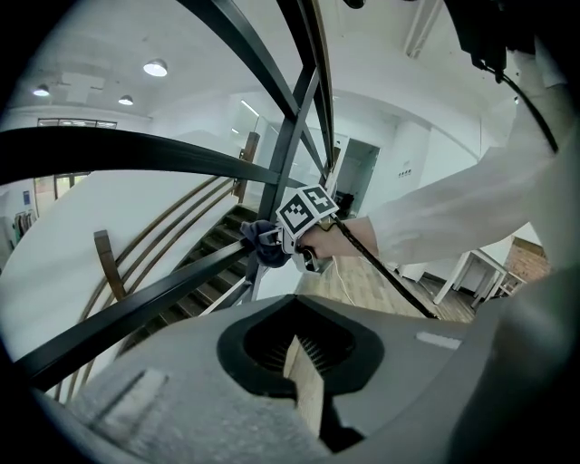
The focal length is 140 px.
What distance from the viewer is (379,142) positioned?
286.6cm

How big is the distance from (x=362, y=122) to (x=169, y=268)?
16.248 ft

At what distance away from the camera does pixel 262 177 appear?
26.8 cm

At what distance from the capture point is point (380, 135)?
2.793 meters

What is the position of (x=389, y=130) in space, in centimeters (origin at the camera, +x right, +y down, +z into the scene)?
(246.4, -257.8, 265.5)

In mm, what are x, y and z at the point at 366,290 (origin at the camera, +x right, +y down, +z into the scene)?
(645, 543, 1078)

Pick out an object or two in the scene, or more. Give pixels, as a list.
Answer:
- rail (137,309)

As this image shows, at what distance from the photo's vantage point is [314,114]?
3.061 metres

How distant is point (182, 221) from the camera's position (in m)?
1.437

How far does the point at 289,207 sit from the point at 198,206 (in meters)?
1.872

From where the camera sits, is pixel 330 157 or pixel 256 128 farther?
pixel 256 128

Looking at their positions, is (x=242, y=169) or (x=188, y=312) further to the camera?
(x=188, y=312)

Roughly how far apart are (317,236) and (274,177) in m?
0.177

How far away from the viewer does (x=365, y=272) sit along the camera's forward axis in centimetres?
133.9

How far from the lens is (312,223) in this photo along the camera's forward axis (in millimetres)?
228

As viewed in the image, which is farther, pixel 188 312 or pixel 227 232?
pixel 227 232

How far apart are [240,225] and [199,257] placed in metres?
0.740

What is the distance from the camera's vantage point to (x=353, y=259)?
59.95 inches
